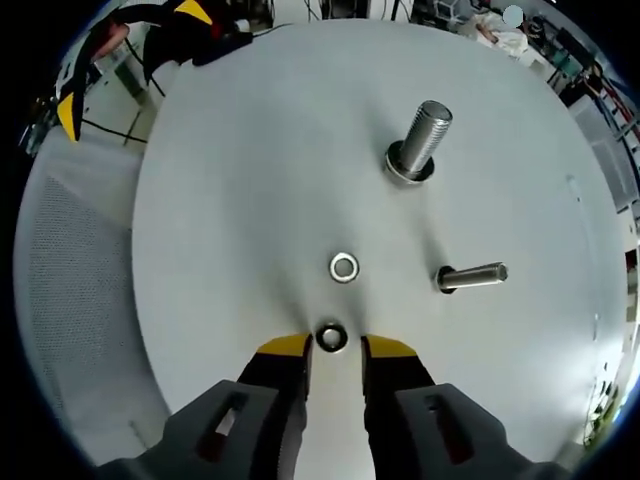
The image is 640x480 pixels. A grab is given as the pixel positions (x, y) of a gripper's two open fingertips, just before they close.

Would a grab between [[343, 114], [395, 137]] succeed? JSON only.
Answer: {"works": false, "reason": "finger_hits_object"}

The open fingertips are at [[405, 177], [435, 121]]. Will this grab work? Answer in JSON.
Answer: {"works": true}

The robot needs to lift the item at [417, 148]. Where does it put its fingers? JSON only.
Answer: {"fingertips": [[397, 111], [442, 184]]}

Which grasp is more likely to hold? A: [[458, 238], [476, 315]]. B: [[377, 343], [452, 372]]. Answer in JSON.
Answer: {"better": "A", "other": "misses"}

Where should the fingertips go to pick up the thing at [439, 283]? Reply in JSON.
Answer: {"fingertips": [[466, 257], [470, 298]]}

